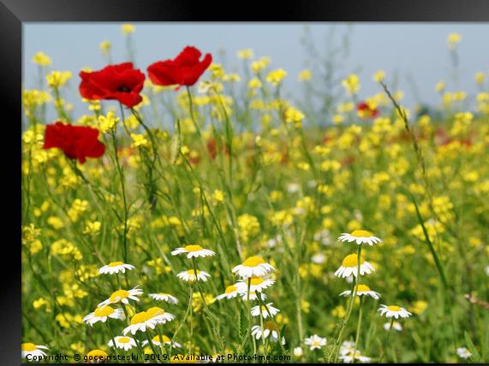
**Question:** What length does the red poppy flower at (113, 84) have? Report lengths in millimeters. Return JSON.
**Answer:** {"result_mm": 70}

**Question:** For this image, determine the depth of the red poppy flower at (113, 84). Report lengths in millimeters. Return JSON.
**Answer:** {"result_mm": 981}

